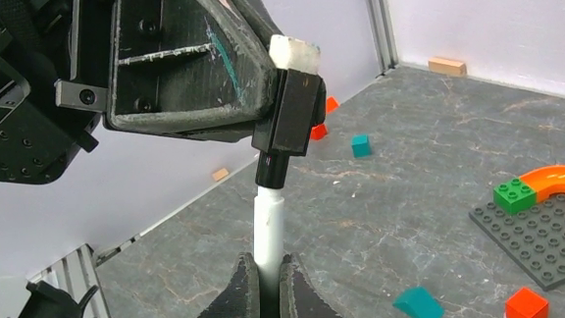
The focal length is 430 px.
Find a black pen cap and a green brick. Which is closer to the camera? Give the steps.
Black pen cap: at (272, 171), depth ≈ 12.1 cm
Green brick: at (513, 194), depth ≈ 46.9 cm
Depths: 12.1 < 46.9
Closer: black pen cap
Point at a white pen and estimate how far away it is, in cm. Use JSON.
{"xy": [268, 234], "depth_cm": 12.9}
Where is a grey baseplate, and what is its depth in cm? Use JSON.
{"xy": [550, 243], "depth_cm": 42.7}
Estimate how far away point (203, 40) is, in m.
0.138
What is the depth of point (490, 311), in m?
0.411
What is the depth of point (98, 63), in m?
0.170
